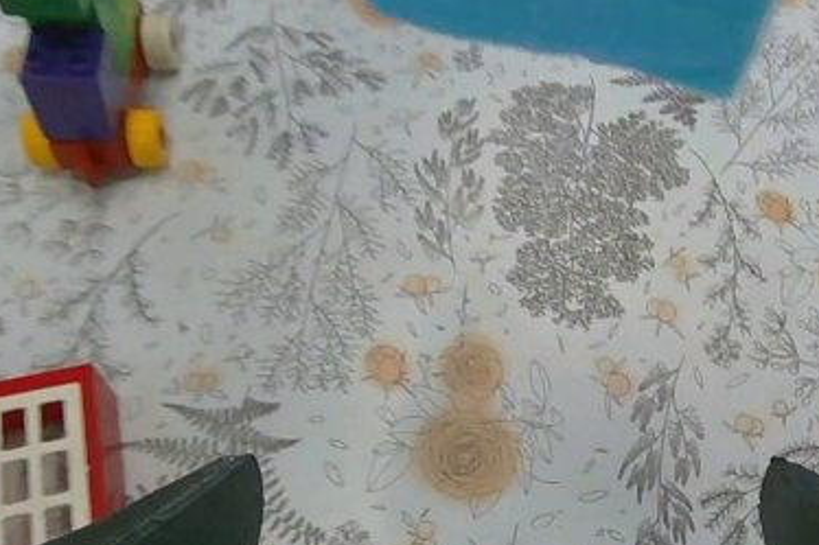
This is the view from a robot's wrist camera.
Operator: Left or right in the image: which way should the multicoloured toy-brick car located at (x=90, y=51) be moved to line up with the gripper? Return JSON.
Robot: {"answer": "right"}
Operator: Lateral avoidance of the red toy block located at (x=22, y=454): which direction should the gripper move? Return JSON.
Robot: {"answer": "right"}
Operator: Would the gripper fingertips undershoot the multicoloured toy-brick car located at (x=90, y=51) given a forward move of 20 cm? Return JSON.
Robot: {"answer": true}
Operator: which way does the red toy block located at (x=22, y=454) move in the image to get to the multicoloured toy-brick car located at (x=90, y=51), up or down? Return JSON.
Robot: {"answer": "up"}
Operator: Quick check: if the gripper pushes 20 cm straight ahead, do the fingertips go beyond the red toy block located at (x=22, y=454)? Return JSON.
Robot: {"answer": true}
